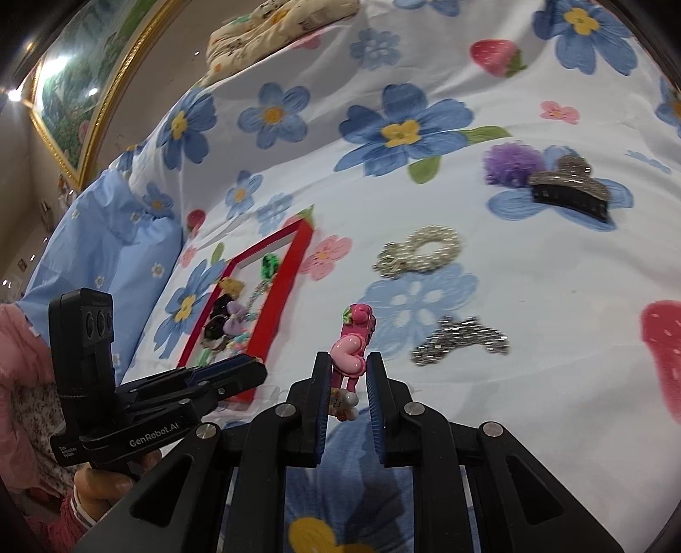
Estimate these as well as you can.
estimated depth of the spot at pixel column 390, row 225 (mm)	306
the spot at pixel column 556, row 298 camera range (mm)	148
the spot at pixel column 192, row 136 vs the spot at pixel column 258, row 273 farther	spot at pixel column 192, row 136
